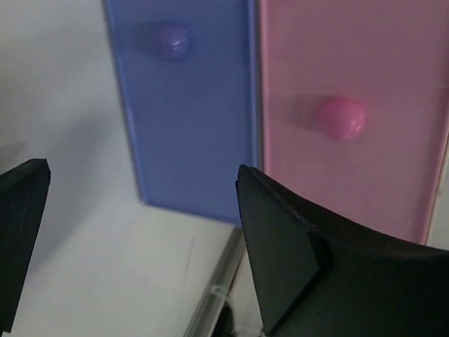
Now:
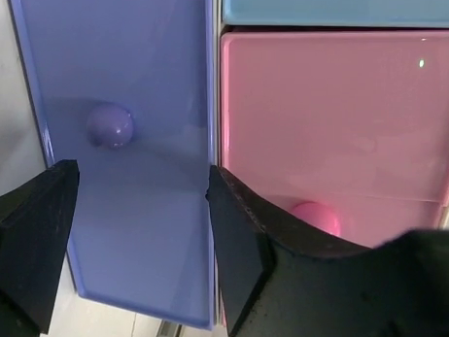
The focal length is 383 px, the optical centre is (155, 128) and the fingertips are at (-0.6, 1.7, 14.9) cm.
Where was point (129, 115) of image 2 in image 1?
[185, 30]
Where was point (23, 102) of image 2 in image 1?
[100, 22]
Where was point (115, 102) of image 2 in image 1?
[170, 17]
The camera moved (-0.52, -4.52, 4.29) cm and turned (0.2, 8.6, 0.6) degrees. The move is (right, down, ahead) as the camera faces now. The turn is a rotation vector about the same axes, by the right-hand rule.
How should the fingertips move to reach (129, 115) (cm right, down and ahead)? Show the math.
Same point in image 1: (185, 30)
Lens distortion: small
Without the rotation = (185, 30) rotated by (-0.2, -8.6, -0.6) degrees = (126, 31)
Disparity in y = 31 - 115 = -84 px
Pixels from centre = 31 - 128 = -97 px
Depth = (focal length · move down - pixels from centre · move ahead) / disparity = (383 · (-4.52) - (-97) · 4.29) / (-84) = (-1731.16 - (-416.13)) / (-84) = -1315.03 / (-84) = 15.7 cm
Right of the camera = (x - centre x) · depth / focal length = (129 - 155) · 15.7 / 383 = -1.1 cm
Down from the camera = (y - centre y) · depth / focal length = (115 - 128) · 15.7 / 383 = -0.5 cm
Offset = (right, down, depth) - fingertips = (-1.1, -0.5, 15.7) - (-0.6, 1.7, 14.9) = (-0.5, -2.2, 0.8) cm
Would the fingertips close on that exact spot? no
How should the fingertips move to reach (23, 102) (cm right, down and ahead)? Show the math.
Same point in image 1: (100, 22)
Lens distortion: small
Without the rotation = (100, 22) rotated by (-0.2, -8.6, -0.6) degrees = (38, 21)
Disparity in y = 21 - 102 = -81 px
Pixels from centre = 21 - 128 = -107 px
Depth = (focal length · move down - pixels from centre · move ahead) / disparity = (383 · (-4.52) - (-107) · 4.29) / (-81) = (-1731.16 - (-459.03)) / (-81) = -1272.13 / (-81) = 15.7 cm
Right of the camera = (x - centre x) · depth / focal length = (23 - 155) · 15.7 / 383 = -5.4 cm
Down from the camera = (y - centre y) · depth / focal length = (102 - 128) · 15.7 / 383 = -1.1 cm
Offset = (right, down, depth) - fingertips = (-5.4, -1.1, 15.7) - (-0.6, 1.7, 14.9) = (-4.8, -2.8, 0.8) cm
Would the fingertips close on that exact spot? no
